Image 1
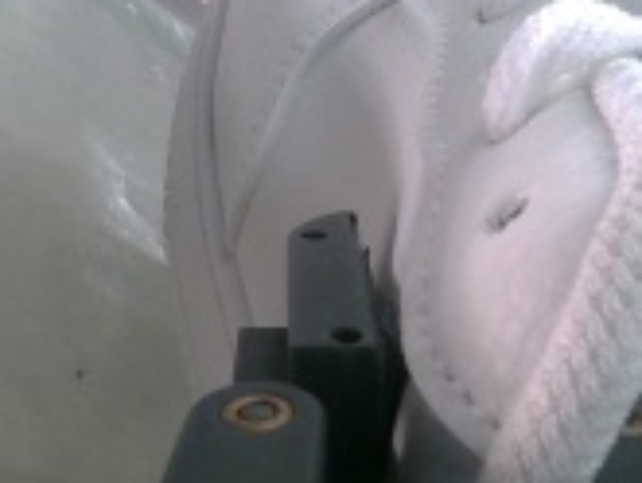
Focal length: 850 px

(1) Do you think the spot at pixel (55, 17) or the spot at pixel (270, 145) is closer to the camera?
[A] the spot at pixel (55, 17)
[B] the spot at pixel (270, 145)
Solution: [B]
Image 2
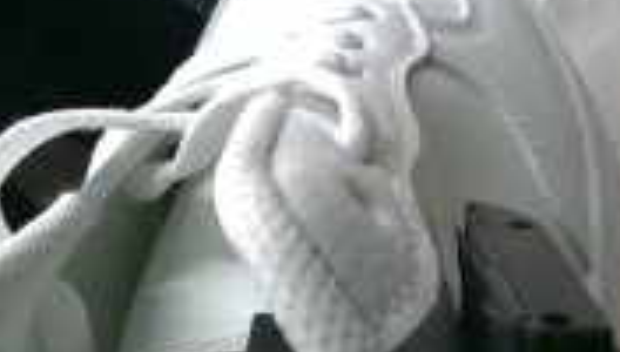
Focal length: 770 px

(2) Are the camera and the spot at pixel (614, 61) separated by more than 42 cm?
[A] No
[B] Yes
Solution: [A]
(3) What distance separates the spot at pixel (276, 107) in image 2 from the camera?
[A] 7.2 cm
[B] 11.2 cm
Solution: [B]
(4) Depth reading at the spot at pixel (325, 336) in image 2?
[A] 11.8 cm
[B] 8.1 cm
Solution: [B]
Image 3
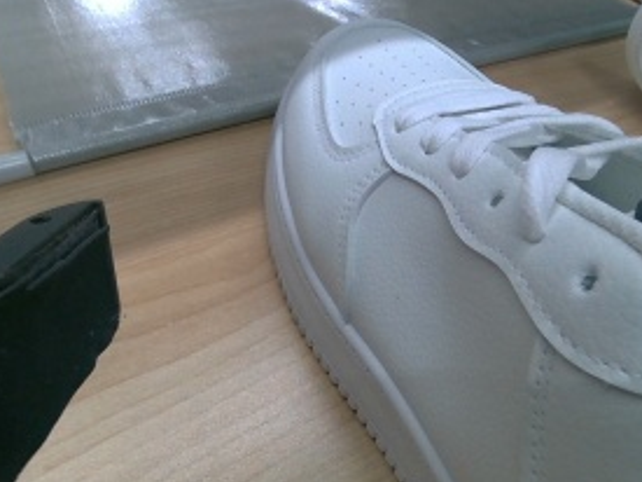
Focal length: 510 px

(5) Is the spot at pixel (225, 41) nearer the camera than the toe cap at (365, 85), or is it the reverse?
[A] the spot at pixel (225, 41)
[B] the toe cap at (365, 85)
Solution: [B]
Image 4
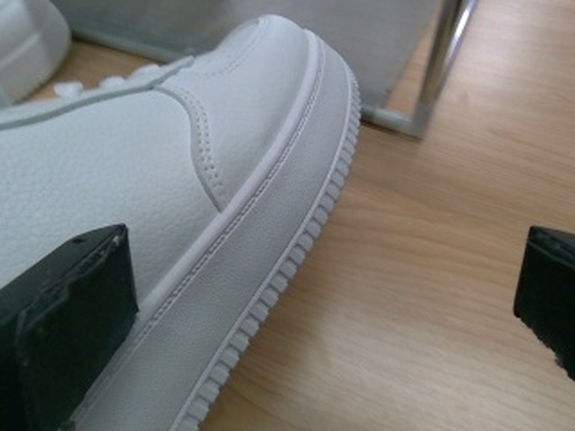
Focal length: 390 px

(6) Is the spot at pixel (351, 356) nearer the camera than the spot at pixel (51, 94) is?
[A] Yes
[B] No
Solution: [A]
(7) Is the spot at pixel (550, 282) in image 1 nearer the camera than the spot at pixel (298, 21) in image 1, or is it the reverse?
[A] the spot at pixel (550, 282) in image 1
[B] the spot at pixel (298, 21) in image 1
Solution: [A]
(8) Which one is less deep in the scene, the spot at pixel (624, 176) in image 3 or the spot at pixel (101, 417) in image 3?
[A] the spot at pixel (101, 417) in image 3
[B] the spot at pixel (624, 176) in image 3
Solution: [B]
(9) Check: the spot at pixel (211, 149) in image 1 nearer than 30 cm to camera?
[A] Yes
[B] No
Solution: [A]
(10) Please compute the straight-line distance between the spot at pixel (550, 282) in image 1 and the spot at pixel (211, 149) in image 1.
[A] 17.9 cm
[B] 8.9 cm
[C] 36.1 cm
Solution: [B]
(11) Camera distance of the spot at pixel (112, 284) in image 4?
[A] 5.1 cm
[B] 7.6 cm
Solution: [B]
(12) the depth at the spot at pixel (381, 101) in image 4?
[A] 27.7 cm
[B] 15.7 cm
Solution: [A]
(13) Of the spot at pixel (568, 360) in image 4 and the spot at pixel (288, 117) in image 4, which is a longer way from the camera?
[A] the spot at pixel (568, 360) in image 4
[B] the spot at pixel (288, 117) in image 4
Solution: [B]
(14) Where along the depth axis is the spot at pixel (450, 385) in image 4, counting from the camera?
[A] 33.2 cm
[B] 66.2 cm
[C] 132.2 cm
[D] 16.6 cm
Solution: [D]
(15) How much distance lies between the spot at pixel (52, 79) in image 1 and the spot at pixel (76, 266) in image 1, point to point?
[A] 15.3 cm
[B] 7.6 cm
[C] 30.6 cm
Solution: [B]
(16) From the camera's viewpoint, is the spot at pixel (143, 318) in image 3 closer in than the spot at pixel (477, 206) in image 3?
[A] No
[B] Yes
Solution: [A]
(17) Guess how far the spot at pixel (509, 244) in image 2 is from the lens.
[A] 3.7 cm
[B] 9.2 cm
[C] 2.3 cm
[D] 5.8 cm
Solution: [B]
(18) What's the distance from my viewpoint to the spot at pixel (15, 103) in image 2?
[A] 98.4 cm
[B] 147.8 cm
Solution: [B]
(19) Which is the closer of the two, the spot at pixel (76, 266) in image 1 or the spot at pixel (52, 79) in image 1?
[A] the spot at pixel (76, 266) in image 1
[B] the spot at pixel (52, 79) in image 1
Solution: [A]
